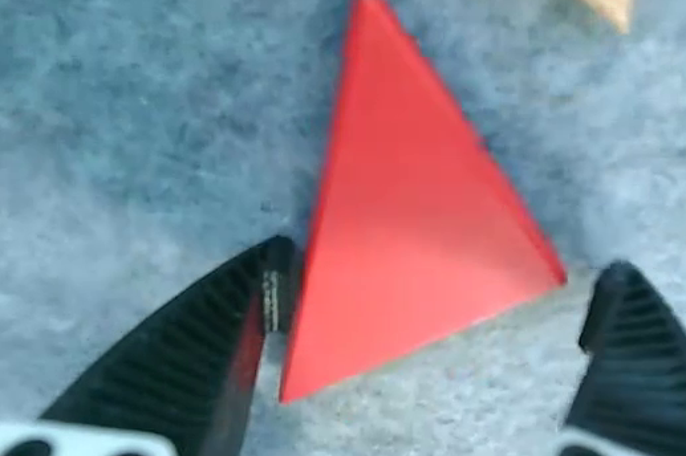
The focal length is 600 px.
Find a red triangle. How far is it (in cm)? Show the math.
Location: (426, 247)
Edges: (321, 190), (539, 232)
Size in the image = √((539 − 321)² + (232 − 190)²) = 222 px
Real size ≈ 3.9 cm
Depth = focal length × real size / size in the image = 600 × 3.9 / 222 = 10.5 cm
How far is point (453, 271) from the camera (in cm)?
10.9
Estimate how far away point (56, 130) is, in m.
0.108
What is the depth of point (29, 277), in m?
0.127
